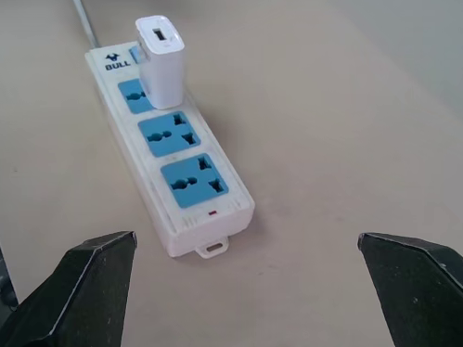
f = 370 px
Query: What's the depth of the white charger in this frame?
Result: roughly 21.8 centimeters
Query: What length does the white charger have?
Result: roughly 5.7 centimeters
